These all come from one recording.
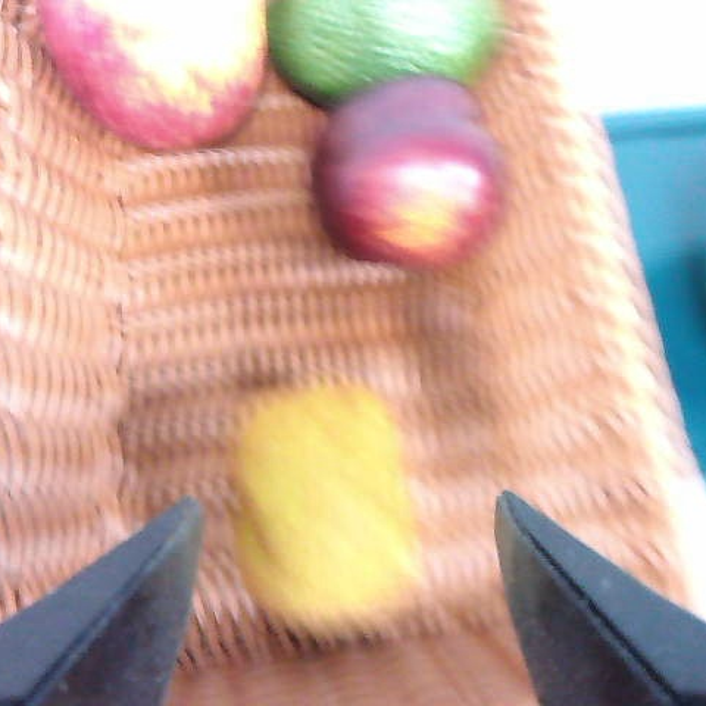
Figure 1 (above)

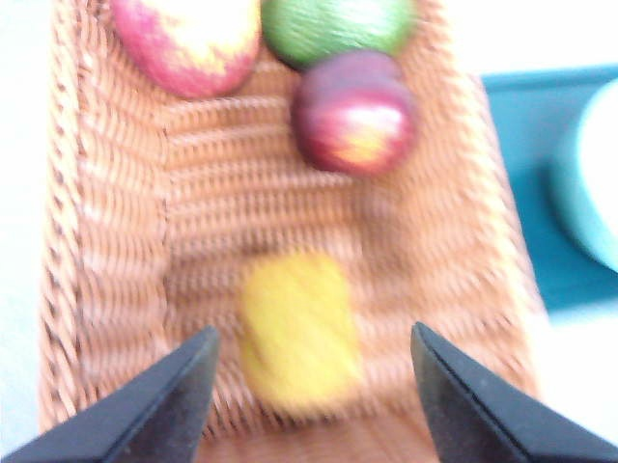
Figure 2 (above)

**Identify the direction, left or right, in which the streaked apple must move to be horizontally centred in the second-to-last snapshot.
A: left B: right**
B

